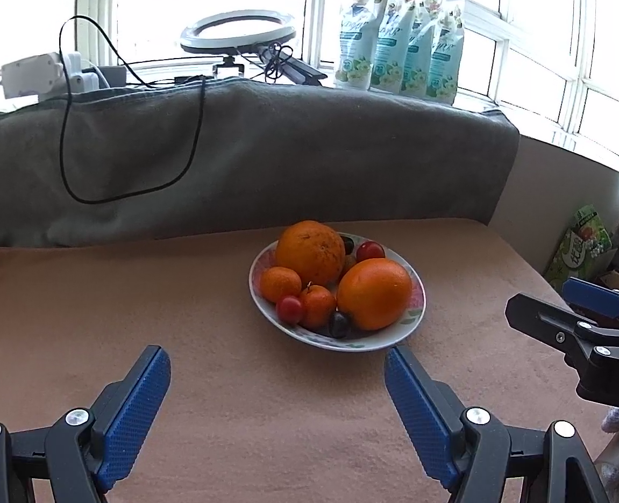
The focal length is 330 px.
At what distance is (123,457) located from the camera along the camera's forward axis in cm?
6.3

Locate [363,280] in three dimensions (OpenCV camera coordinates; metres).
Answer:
(0.048, 0.025, 0.288)

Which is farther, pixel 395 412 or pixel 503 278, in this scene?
pixel 503 278

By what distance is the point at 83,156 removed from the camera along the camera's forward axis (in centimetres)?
28.8

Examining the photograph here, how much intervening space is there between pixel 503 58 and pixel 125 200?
1.622 meters

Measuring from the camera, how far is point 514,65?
3.887 ft

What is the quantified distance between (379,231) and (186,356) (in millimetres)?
306

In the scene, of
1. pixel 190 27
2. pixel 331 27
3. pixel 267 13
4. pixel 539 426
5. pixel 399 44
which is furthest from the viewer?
pixel 331 27

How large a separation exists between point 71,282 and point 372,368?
339 millimetres

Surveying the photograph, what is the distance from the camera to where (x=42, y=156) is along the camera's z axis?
10.95 inches

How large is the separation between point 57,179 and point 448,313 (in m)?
0.482

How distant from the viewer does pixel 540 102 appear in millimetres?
1340

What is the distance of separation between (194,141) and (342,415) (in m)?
0.296

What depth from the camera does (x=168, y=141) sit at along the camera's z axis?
32.1 centimetres

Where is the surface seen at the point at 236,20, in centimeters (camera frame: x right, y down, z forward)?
(-15.6, -54.8, 62.7)

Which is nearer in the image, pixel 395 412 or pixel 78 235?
pixel 395 412

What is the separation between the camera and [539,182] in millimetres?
541

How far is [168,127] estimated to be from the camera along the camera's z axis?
31.3 cm

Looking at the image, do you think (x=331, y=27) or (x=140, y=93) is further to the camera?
(x=331, y=27)

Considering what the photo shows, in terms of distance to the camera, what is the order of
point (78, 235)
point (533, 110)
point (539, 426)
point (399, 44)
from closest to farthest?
point (539, 426) < point (78, 235) < point (399, 44) < point (533, 110)

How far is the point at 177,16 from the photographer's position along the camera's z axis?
826mm

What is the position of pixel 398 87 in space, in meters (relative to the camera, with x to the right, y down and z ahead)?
(0.170, -0.303, 0.545)

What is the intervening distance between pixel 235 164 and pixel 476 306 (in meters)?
0.326
